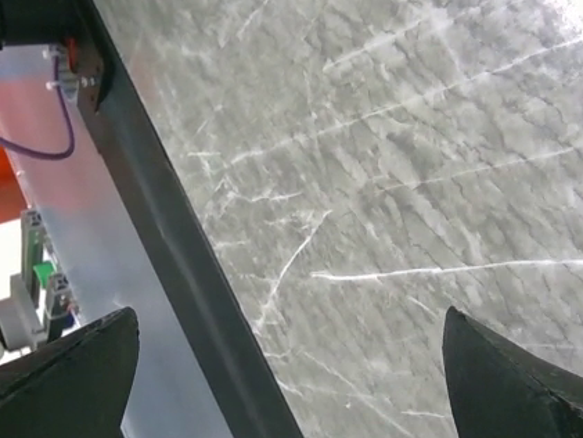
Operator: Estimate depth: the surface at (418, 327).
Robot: ~10.4 inches
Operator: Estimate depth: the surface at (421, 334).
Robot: ~10.3 inches
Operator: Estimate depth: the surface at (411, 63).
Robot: ~9.1 inches
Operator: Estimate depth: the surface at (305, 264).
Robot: ~12.9 inches
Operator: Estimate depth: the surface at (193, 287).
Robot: ~18.3 inches
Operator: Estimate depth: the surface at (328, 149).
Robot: ~11.3 inches
